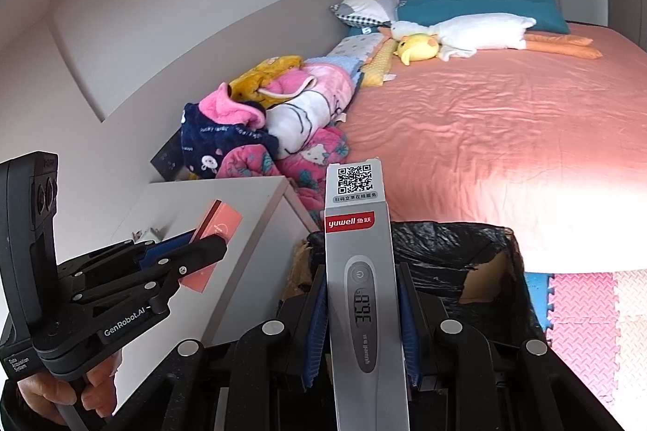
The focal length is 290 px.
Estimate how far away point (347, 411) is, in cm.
8.5
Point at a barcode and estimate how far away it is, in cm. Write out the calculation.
Pixel: (356, 178)
Opposite edges: (338, 181), (371, 177)
Size in pixels = √((371 - 338)² + (181 - 177)²) = 33 px
Physical size ≈ 1.5 cm
Depth = focal length · physical size / size in pixels = 290 · 1.5 / 33 = 13.2 cm
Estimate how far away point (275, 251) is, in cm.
40.1
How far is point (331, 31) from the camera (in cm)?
146.9
